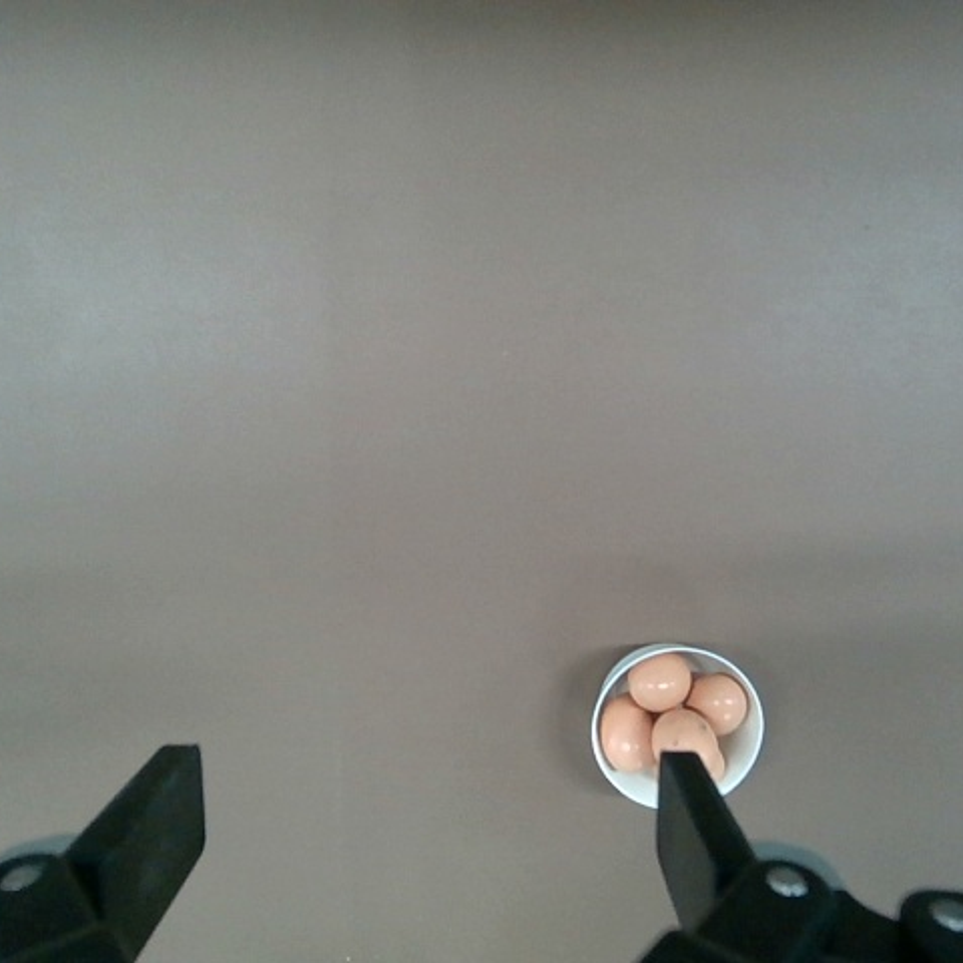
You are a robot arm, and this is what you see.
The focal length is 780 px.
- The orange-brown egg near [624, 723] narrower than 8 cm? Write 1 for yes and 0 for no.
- 1
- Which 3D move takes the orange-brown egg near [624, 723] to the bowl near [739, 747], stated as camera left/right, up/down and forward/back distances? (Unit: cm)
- 8.3 cm right; 2.1 cm down; 1.0 cm forward
